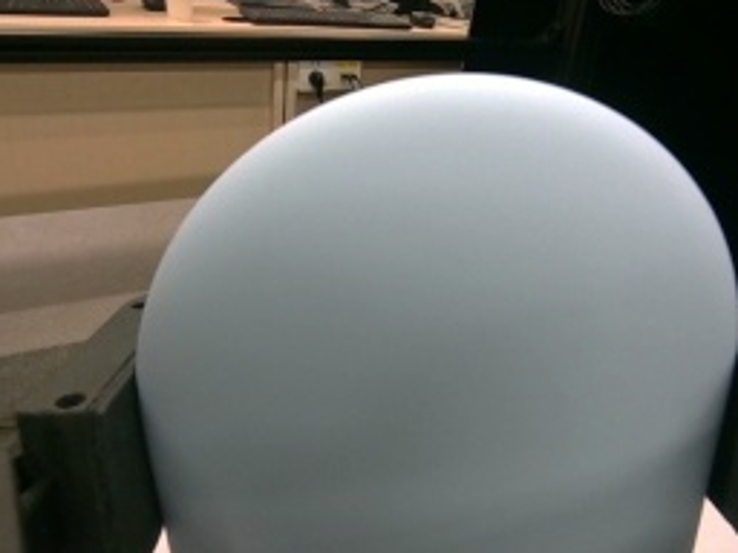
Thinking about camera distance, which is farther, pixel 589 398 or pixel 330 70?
pixel 330 70

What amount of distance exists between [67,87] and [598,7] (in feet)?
3.785

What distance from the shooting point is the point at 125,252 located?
2078 mm

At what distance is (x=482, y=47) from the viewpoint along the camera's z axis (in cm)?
126.8

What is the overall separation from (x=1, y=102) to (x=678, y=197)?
1.591 meters

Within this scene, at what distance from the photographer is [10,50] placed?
2.845 feet

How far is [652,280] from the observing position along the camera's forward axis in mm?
72

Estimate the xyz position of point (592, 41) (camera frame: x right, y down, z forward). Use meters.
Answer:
(0.459, -0.482, 1.275)

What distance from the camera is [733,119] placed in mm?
1110

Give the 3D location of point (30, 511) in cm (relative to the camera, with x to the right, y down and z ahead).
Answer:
(-3.6, 2.5, 6.7)

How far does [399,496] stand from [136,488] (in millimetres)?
33

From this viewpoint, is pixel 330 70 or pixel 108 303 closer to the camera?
pixel 330 70

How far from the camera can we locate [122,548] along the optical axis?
74 mm

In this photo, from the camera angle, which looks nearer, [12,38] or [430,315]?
[430,315]

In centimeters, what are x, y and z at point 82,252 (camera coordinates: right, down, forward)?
(-93.8, -8.0, 205.6)

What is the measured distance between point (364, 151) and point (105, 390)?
4.2cm

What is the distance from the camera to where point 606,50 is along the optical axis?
4.185ft

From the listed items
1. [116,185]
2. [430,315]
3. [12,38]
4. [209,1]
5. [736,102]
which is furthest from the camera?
[209,1]

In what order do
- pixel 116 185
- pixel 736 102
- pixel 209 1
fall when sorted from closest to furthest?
pixel 736 102 → pixel 116 185 → pixel 209 1

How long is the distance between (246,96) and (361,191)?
5.360ft

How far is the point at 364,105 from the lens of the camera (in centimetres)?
7.3

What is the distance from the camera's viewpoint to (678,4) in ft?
3.671

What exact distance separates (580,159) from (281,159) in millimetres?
35
